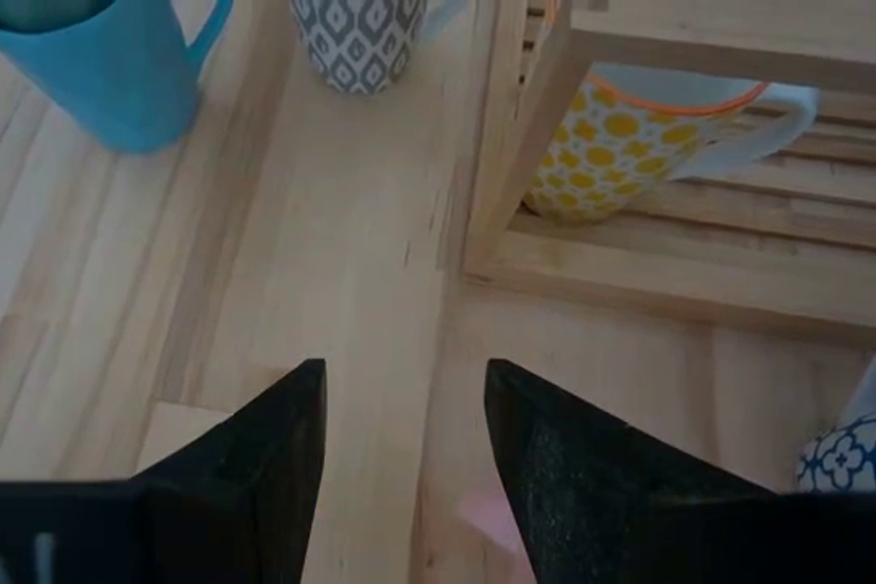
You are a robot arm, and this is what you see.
Looking through the camera, which side of the yellow-dotted mug seen at column 646, row 120 does the grey-patterned mug seen at column 360, row 33 sit on, right or left? Left.
Suppose a detector swapped the horizontal pixel positions of the blue mug seen at column 112, row 65 and the yellow-dotted mug seen at column 646, row 120, with x growing rightward. Would the x-value it gives the blue mug seen at column 112, row 65 be too small or too large? Too large.
If this image were mirrored left-to-right, would the handle seen at column 743, row 148 then be to the right or left of the blue mug seen at column 112, row 65? Left.
Does moving the grey-patterned mug seen at column 360, row 33 leftward, as the camera sees it, eat into the gap between it and the handle seen at column 743, row 148? No.
